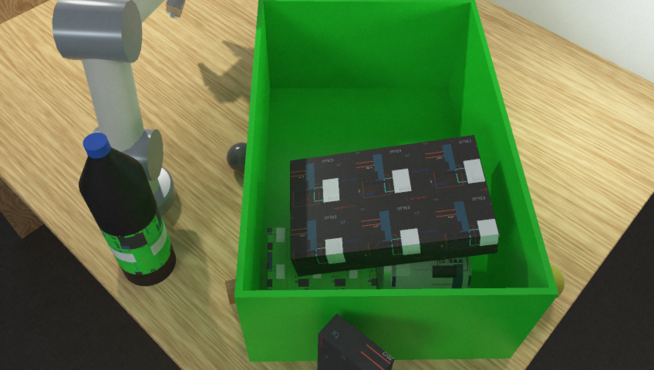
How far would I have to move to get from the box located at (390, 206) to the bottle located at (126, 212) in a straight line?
Approximately 0.373 m

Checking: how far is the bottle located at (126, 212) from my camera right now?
Approximately 0.795 m

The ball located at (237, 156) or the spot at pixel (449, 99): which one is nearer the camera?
The ball located at (237, 156)

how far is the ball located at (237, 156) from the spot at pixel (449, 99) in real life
Approximately 0.471 m

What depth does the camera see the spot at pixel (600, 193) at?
Approximately 1.094 m

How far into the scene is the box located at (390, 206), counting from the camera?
Approximately 0.861 m

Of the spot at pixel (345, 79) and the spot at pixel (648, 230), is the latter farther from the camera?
Yes

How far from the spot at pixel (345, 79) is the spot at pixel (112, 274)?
Approximately 0.597 m

